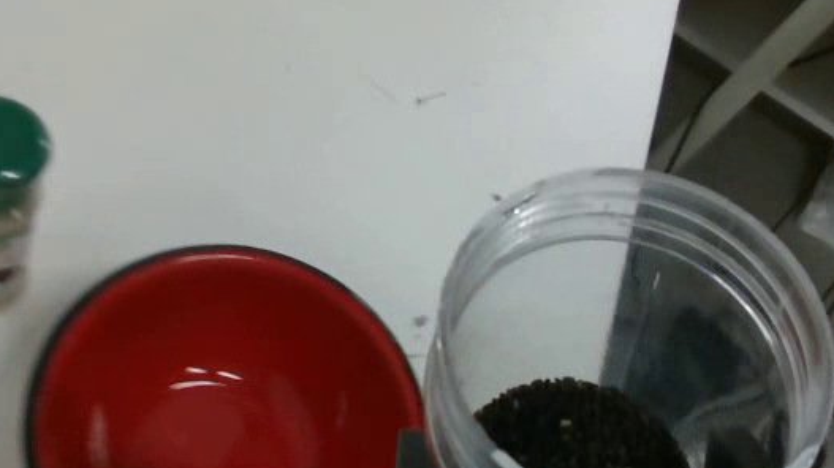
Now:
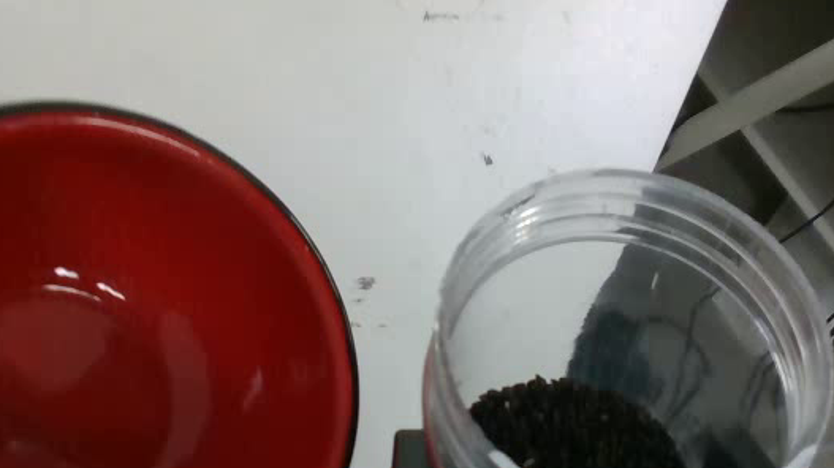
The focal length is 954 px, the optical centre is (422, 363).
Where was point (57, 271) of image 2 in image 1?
[188, 370]
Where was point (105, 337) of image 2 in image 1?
[233, 410]
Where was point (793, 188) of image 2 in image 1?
[831, 130]
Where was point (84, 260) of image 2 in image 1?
[205, 358]
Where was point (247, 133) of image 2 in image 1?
[300, 233]
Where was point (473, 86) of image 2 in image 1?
[470, 143]
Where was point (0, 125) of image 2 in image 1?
[128, 280]
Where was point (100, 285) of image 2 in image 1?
[220, 373]
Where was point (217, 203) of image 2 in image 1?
[287, 292]
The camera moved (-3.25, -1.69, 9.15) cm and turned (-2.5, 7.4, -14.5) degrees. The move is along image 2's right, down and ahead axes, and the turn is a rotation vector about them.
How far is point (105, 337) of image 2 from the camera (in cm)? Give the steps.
Match in image 1: (233, 410)
Lens distortion: small
With the camera's turn undone = (233, 410) rotated by (2.5, -7.4, 14.5) degrees = (101, 303)
Shift in y = 303 - 337 = -34 px
Pixels from centre = 303 - 363 = -60 px
Depth = (focal length × move down - pixels from centre × move ahead) / shift = (954 × (-1.69) - (-60) × 9.15) / (-34) = (-1612.26 - (-549)) / (-34) = -1063.26 / (-34) = 31.3 cm
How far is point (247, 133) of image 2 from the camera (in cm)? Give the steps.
Match in image 1: (300, 233)
Lens distortion: small
With the camera's turn undone = (300, 233) rotated by (2.5, -7.4, 14.5) degrees = (215, 144)
Shift in x = 215 - 247 = -32 px
Pixels from centre = 215 - 422 = -207 px
Depth = (focal length × move right - pixels from centre × move ahead) / shift = (954 × (-3.25) - (-207) × 9.15) / (-32) = (-3100.5 - (-1894.05)) / (-32) = -1206.45 / (-32) = 37.7 cm
